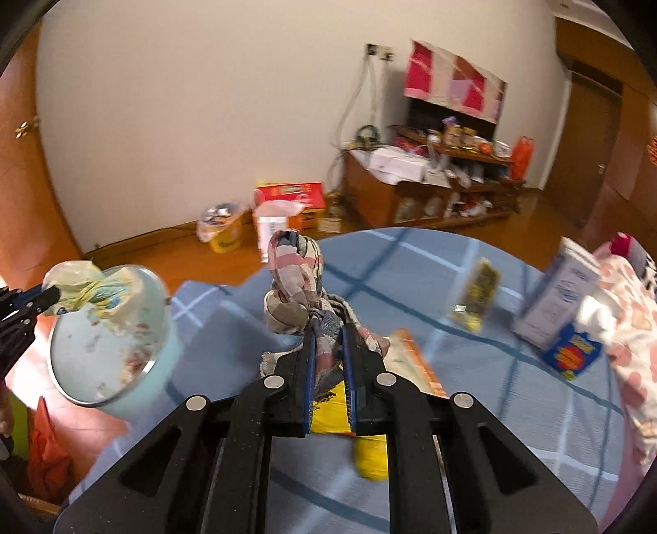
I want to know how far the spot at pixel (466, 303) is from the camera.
261 mm.
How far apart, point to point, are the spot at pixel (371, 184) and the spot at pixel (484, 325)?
1122 mm.
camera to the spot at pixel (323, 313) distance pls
127 mm.
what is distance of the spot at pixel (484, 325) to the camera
252 mm.
